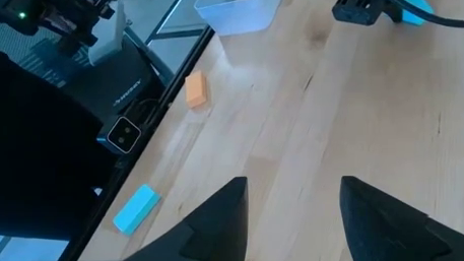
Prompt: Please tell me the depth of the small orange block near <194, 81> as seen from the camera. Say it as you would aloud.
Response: fifty-three centimetres

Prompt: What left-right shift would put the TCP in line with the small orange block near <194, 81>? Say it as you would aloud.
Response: thirteen centimetres to the left

